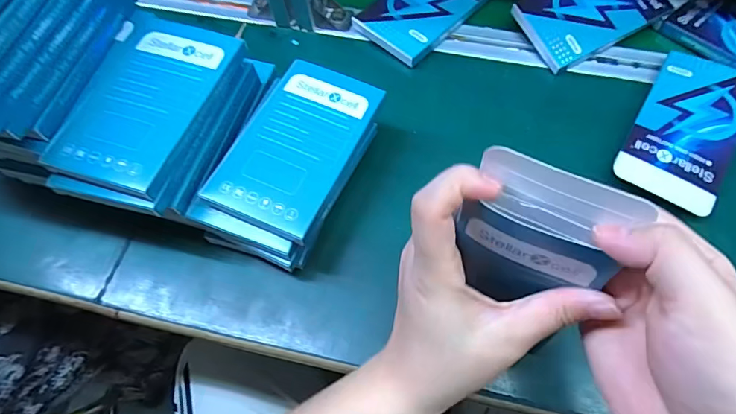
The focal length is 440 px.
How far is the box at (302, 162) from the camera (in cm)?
30.8
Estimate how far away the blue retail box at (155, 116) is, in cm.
29.8
